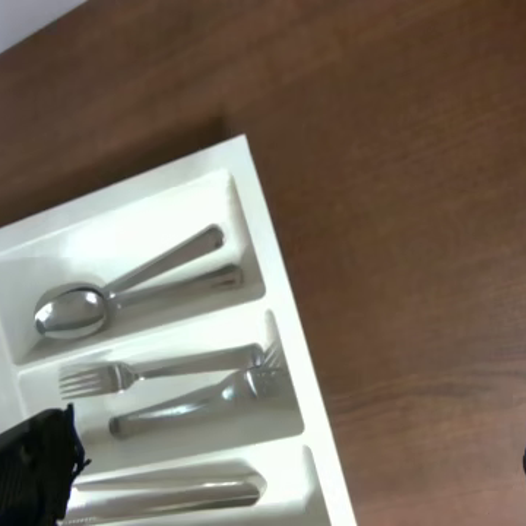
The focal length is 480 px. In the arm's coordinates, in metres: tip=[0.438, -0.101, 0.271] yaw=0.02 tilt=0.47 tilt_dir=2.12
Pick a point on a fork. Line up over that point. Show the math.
Fork: pixel (105, 379)
Going straight down, the gripper lands at: (391, 297)
Error right in the picture ~ -0.250 m
Error up in the picture ~ -0.081 m
Picture right, in the arm's axes = (cos(yaw), sin(yaw)) = (cos(0.02), sin(0.02)) = (1.000, 0.020)
Picture up, in the arm's axes = (-sin(yaw), cos(yaw)) = (-0.020, 1.000)
Move = error right * picture right + error up * picture up = -0.250 * (1.000, 0.020) + (-0.081) * (-0.020, 1.000) = (-0.248, -0.086) m
New position = tip + move = (0.438, -0.101) + (-0.248, -0.086) = (0.190, -0.187) m
Distance to move = sqrt((-0.248)**2 + (-0.086)**2) = 0.262 m
Lined up before the move (within 0.02 m)? 0.262 >= 0.02, so no
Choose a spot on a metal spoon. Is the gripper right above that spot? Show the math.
Metal spoon: pixel (76, 306)
Going straight down, the gripper lands at: (391, 297)
Error right in the picture ~ -0.270 m
Error up in the picture ~ -0.015 m
Picture right, in the arm's axes = (cos(yaw), sin(yaw)) = (cos(0.02), sin(0.02)) = (1.000, 0.020)
Picture up, in the arm's axes = (-sin(yaw), cos(yaw)) = (-0.020, 1.000)
Move = error right * picture right + error up * picture up = -0.270 * (1.000, 0.020) + (-0.015) * (-0.020, 1.000) = (-0.270, -0.020) m
New position = tip + move = (0.438, -0.101) + (-0.270, -0.020) = (0.168, -0.121) m
Distance to move = sqrt((-0.270)**2 + (-0.020)**2) = 0.271 m
Lined up (within 0.02 m)? 0.271 >= 0.02, so no
